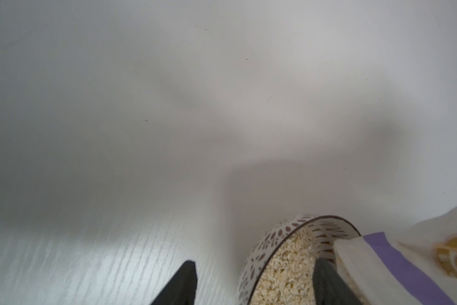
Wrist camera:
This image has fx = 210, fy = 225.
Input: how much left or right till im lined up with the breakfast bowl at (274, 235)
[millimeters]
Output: 11 mm right
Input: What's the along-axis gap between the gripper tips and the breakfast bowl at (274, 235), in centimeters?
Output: 3.7 cm
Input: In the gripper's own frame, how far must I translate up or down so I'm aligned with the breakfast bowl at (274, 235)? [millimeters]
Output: 25 mm down
